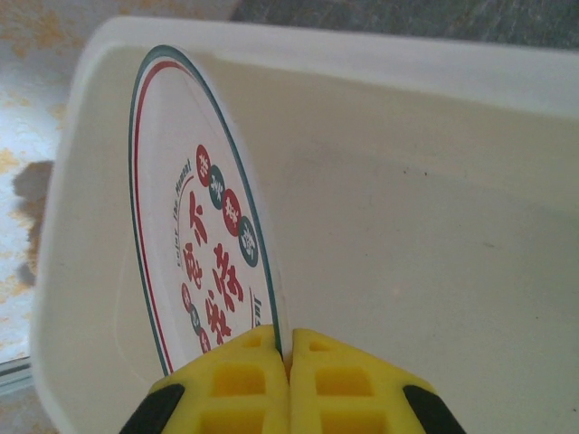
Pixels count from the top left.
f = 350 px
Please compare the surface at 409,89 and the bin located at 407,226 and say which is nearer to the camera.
surface at 409,89
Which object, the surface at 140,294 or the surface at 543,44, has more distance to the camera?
surface at 140,294
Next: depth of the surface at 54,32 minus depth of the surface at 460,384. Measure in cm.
5.8
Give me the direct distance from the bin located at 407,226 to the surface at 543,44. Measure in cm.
14.4
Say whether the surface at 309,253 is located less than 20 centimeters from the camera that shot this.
nope
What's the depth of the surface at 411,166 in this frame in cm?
26.7
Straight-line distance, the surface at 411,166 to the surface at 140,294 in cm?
23.0
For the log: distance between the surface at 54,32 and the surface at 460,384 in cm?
42.7
